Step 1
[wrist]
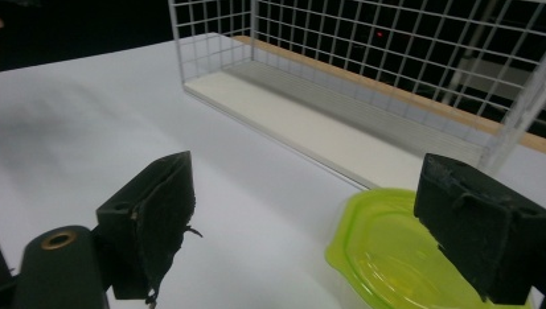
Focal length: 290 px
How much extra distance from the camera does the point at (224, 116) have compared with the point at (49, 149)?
roughly 79mm
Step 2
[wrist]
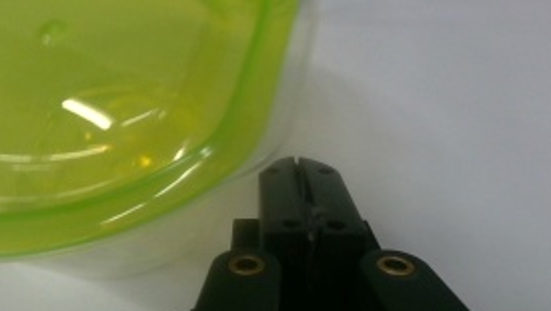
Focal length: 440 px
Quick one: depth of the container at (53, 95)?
roughly 139mm
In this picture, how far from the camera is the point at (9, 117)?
roughly 135mm
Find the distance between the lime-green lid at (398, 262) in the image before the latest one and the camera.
roughly 166mm
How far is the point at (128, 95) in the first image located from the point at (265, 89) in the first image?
roughly 203mm
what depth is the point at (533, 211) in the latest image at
roughly 140mm
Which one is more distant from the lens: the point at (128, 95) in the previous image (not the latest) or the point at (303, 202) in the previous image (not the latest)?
the point at (128, 95) in the previous image (not the latest)
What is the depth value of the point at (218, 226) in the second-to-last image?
roughly 249mm
